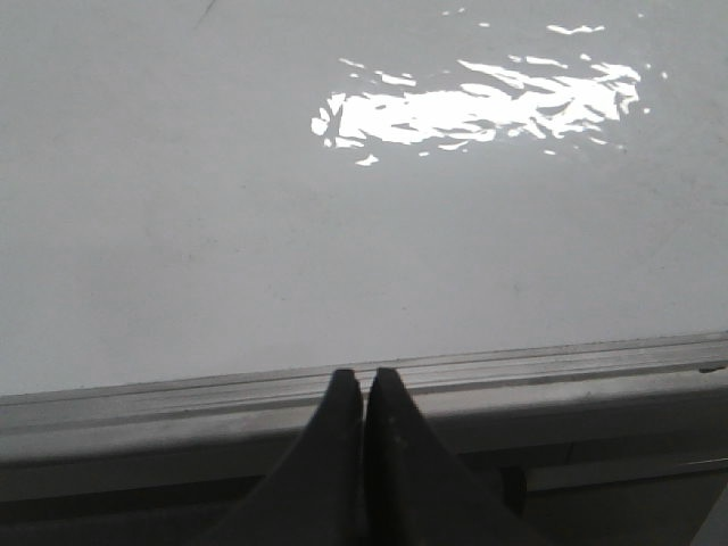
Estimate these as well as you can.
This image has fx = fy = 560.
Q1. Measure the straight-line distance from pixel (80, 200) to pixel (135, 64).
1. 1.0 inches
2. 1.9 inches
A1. 2. 1.9 inches

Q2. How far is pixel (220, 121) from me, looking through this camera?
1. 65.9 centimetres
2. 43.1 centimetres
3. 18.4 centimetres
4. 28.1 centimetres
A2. 3. 18.4 centimetres

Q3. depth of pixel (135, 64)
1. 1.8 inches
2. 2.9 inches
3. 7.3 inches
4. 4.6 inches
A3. 3. 7.3 inches

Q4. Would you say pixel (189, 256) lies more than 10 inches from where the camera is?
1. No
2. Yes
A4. 1. No

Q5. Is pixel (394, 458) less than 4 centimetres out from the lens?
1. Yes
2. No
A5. 2. No

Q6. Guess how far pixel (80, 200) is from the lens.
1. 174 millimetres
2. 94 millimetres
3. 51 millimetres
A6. 1. 174 millimetres

